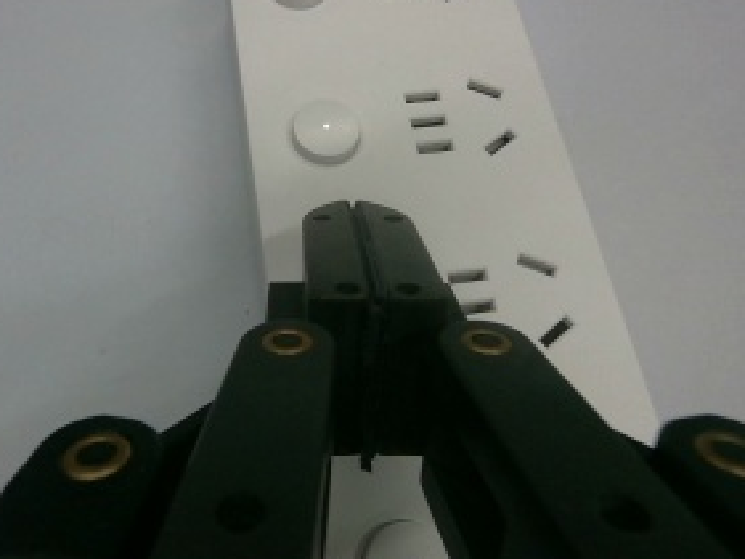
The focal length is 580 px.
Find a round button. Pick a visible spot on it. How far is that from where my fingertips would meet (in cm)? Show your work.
Where the fingertips would meet: pixel (361, 291), depth ≈ 11.2 cm
Round button: pixel (327, 131), depth ≈ 12.2 cm
Forward = object depth - fingertip depth = 12.2 - 11.2 = 1.0 cm
Right of the fingertips ≈ -0.6 cm
Down from the fingertips ≈ -3.4 cm
Distance = sqrt(forward^2 + right^2 + down^2) = sqrt(1.0^2 + (-0.6)^2 + (-3.4)^2) = 3.6 cm
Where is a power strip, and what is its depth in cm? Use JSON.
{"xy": [544, 229], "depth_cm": 11.8}
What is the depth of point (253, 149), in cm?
12.3
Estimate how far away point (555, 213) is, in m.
0.119
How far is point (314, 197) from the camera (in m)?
0.120
